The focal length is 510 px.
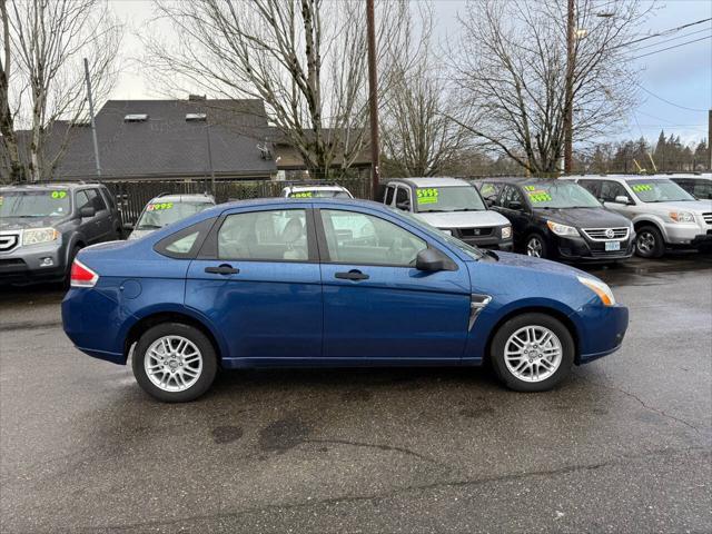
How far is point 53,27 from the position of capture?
13.5 m

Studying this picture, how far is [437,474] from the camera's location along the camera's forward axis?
9.91 feet

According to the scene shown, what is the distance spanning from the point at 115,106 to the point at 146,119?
3595mm

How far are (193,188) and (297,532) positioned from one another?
52.0 ft

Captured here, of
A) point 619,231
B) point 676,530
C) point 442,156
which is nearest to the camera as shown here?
point 676,530

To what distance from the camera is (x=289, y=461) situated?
3205 millimetres

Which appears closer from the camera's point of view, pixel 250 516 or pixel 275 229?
pixel 250 516

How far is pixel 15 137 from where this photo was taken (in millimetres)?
13953

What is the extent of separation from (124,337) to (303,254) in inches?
60.5

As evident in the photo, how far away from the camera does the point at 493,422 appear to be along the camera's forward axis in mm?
3648

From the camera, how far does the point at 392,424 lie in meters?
3.64

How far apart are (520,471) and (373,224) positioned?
2073mm

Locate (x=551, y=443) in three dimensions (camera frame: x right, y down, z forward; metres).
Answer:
(1.29, 1.16, 3.34)

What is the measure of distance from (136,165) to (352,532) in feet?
97.8

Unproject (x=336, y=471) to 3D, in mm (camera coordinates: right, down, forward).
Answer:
(-118, 1241, 3082)

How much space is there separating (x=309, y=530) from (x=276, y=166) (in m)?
29.1

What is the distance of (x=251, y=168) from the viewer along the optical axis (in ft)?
96.3

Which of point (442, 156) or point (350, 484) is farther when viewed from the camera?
point (442, 156)

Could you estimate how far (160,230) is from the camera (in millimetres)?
4117

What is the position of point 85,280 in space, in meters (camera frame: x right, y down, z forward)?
(-2.12, 0.11, 3.96)

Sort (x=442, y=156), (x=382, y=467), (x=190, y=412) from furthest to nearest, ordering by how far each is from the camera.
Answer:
(x=442, y=156), (x=190, y=412), (x=382, y=467)

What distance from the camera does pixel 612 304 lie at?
4.13 m
